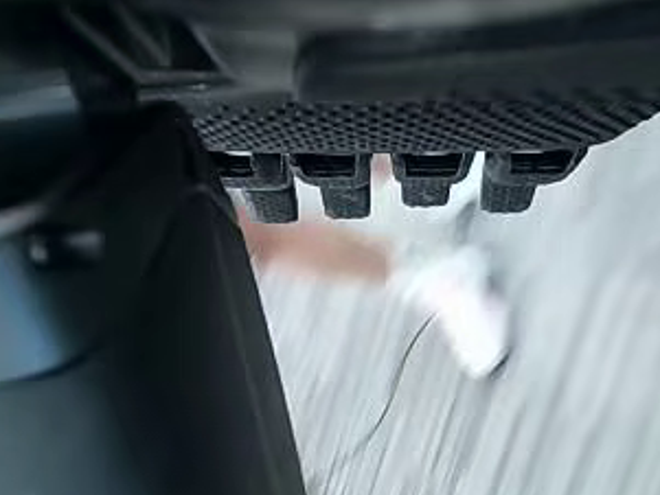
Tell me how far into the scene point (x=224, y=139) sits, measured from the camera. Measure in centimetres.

8 cm

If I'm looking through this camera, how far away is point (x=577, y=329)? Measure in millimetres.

1012 mm

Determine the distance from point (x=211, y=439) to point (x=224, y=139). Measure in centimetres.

4 cm

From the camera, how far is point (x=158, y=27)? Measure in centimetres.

5 cm

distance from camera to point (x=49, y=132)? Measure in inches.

2 in

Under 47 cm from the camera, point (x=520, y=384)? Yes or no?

no

